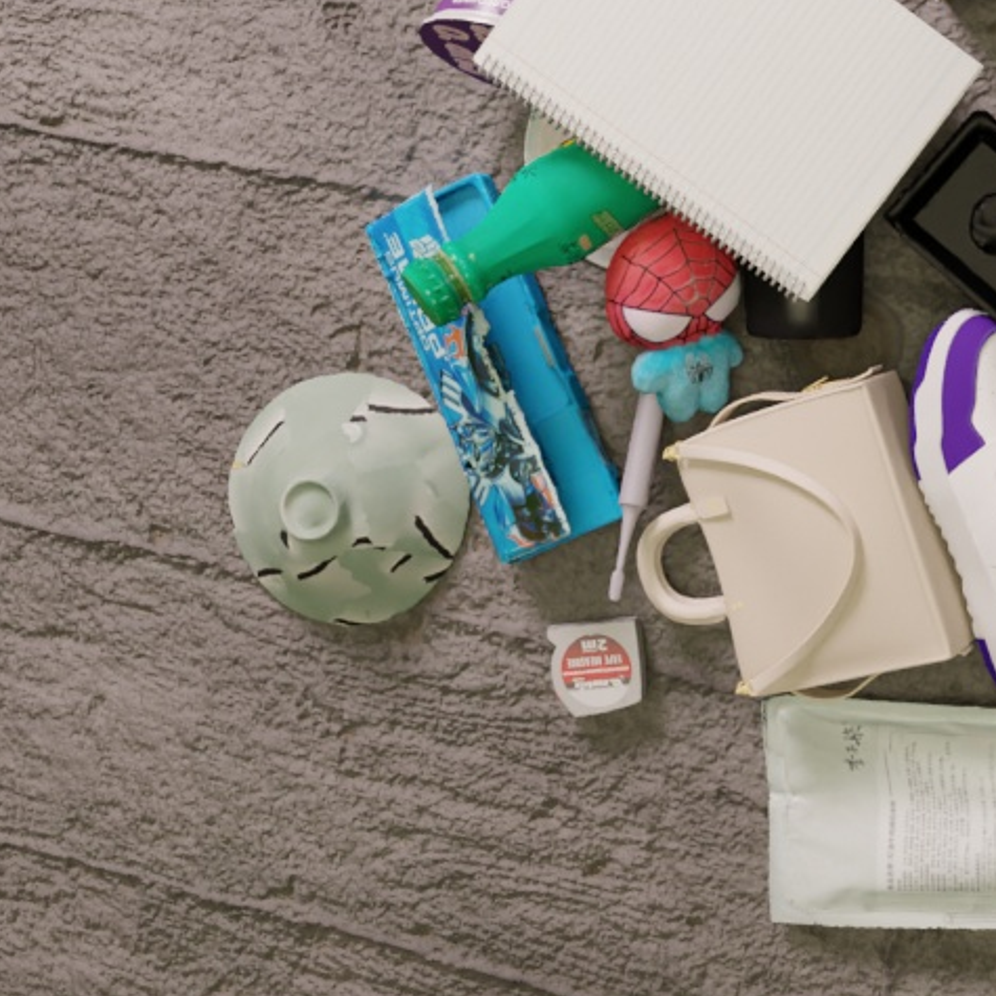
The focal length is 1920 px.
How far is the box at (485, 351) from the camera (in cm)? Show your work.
Edges: (423, 191), (569, 541)
Physical size ≈ 24.4 cm
Size in pixels = √((569 - 423)² + (541 - 191)²) = 379 px
Distance from the camera = focal length × physical size / size in pixels = 1920 × 24.4 / 379 = 123.6 cm
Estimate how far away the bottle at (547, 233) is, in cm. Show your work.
Edges: (415, 300), (619, 172)
Physical size ≈ 14.8 cm
Size in pixels = √((619 - 415)² + (300 - 172)²) = 241 px
Distance from the camera = focal length × physical size / size in pixels = 1920 × 14.8 / 241 = 117.9 cm
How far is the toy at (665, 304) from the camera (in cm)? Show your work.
Edges: (671, 213), (675, 422)
Physical size ≈ 13.1 cm
Size in pixels = √((675 - 671)² + (422 - 213)²) = 209 px
Distance from the camera = focal length × physical size / size in pixels = 1920 × 13.1 / 209 = 120.3 cm
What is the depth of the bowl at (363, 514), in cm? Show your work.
Edges: (349, 372), (349, 624)
Physical size ≈ 16.6 cm
Size in pixels = 624 - 372 = 252 px
Distance from the camera = focal length × physical size / size in pixels = 1920 × 16.6 / 252 = 126.5 cm
